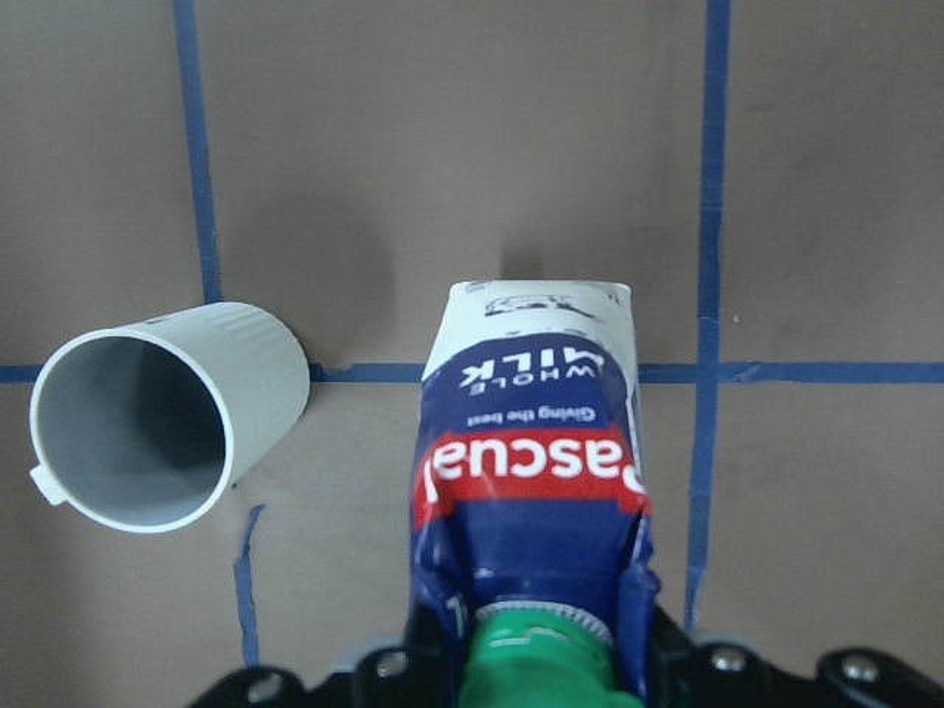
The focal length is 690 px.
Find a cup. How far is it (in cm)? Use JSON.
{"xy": [155, 412], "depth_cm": 33.6}
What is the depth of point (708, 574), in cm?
35.0
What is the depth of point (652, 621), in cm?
12.7
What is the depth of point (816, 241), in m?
0.310
